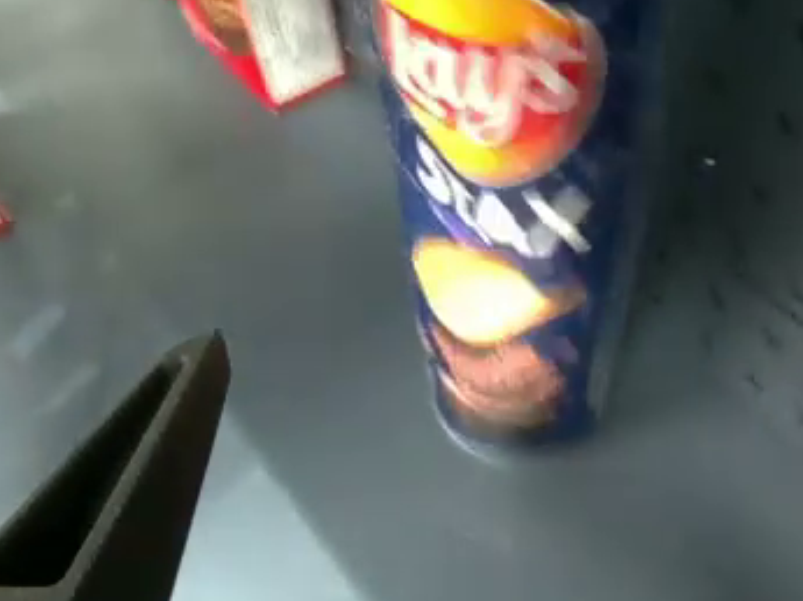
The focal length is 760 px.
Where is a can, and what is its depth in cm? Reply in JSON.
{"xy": [513, 43], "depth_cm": 15.1}
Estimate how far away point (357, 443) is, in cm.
30.4
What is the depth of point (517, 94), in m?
0.162
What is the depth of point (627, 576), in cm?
27.1
